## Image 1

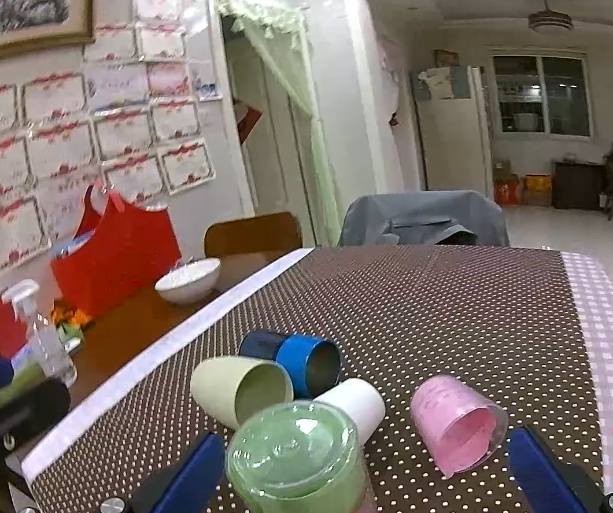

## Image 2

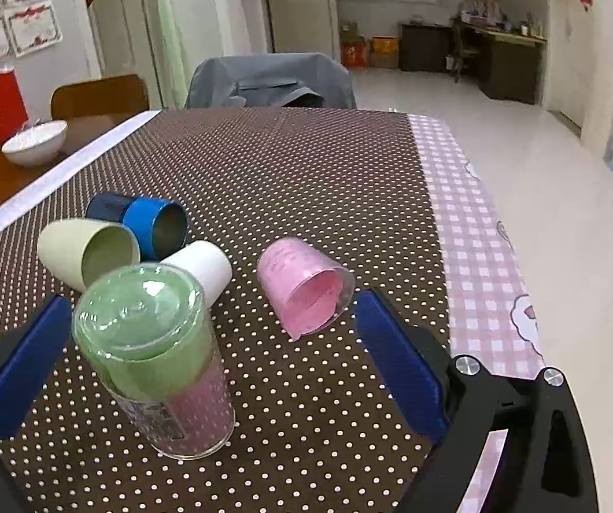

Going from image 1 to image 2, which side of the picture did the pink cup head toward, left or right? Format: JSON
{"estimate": "left"}
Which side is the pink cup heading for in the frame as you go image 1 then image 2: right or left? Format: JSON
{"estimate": "left"}
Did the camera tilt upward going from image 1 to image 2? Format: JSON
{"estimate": "no"}
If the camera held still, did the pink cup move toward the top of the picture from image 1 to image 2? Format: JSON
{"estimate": "yes"}
